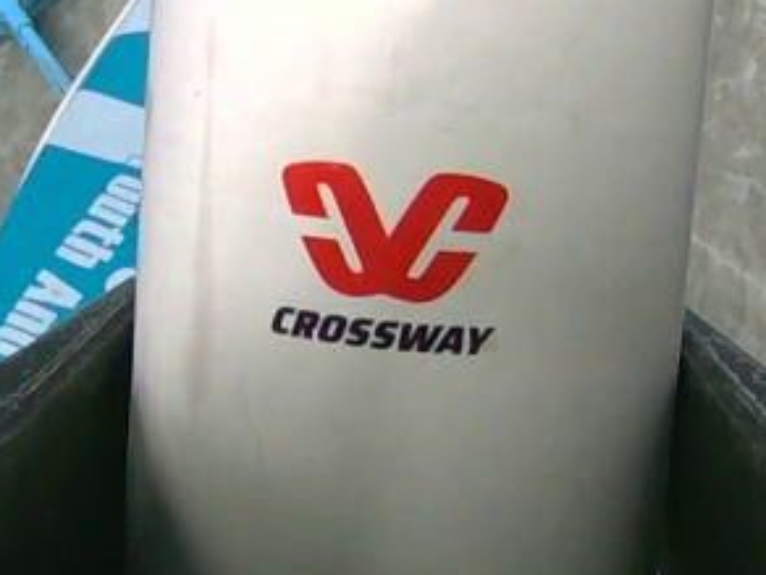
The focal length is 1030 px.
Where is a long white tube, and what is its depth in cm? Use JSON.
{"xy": [434, 19], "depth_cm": 9.4}
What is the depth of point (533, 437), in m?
0.098
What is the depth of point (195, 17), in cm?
10.3
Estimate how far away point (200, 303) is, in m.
0.101
